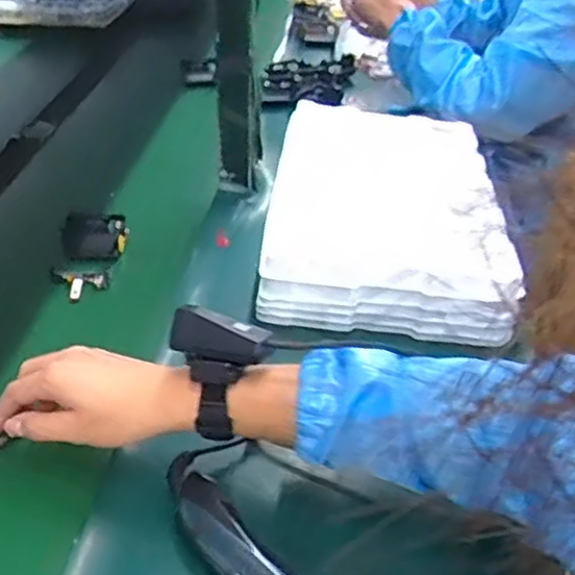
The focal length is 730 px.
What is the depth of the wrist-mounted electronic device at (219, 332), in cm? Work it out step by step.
Opposite edges: (171, 326), (266, 356)
Physical size ≈ 7.0 cm
Apparent size = √((266 − 171)² + (356 − 326)²) = 100 px
Distance from the camera = focal length × physical size / apparent size = 730 × 7.0 / 100 = 51.1 cm
